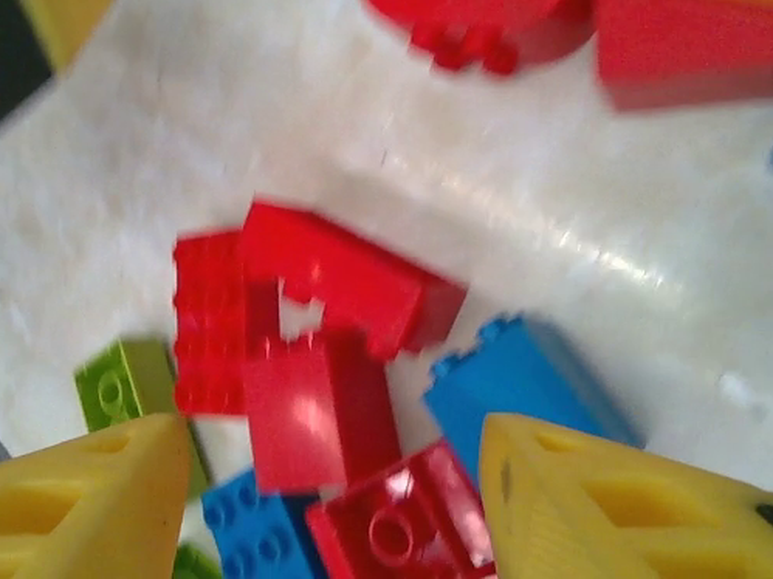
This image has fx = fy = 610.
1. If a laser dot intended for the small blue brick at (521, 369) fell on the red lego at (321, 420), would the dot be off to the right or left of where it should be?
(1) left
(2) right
1
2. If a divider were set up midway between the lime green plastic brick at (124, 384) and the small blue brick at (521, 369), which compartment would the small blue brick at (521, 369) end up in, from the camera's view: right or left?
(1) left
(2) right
2
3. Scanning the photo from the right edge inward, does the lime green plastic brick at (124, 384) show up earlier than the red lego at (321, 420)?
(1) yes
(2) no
2
